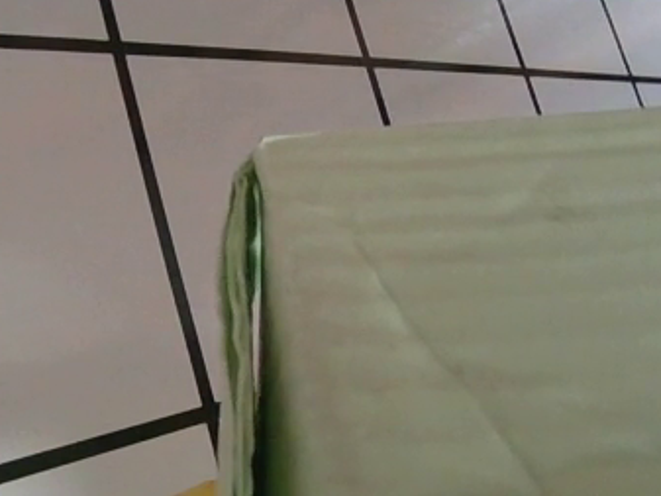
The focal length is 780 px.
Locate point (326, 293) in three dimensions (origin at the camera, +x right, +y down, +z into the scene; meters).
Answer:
(0.000, 0.004, 0.074)

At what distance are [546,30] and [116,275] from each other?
0.860 feet

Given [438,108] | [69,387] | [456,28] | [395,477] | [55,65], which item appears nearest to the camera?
[395,477]

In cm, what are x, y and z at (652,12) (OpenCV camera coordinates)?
(18.3, -13.4, 46.1)

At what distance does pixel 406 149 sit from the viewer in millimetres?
85

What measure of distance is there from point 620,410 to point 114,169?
0.15 meters

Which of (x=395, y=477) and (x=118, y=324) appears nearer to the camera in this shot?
(x=395, y=477)

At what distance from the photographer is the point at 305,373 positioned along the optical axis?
7.1 centimetres

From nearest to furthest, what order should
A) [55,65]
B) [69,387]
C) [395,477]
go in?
[395,477] → [69,387] → [55,65]

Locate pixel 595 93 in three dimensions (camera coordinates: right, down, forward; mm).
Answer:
(125, -74, 382)

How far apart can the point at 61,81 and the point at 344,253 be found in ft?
0.46

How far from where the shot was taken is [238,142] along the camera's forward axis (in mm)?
224

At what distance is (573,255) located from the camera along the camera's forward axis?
0.260 ft

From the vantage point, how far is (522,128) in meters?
0.09

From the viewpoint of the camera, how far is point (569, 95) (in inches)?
14.38

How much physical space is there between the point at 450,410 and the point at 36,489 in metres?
0.12

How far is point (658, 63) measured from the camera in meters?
0.44

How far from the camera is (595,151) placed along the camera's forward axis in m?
0.09

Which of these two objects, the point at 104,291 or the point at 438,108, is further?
the point at 438,108

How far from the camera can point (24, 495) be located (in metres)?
0.16

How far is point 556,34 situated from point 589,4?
4.9 centimetres

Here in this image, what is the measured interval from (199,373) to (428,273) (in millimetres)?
127

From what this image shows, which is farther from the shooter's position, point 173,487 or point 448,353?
point 173,487
